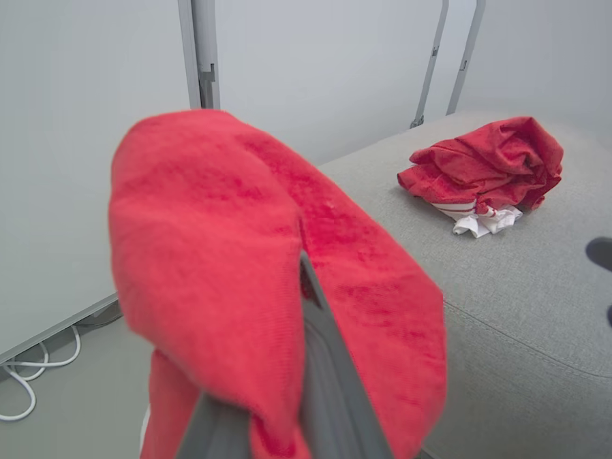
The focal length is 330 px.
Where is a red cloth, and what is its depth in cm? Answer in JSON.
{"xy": [495, 169], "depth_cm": 39.7}
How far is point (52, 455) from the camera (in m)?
0.52
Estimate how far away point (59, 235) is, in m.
0.58
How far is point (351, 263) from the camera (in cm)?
10.8
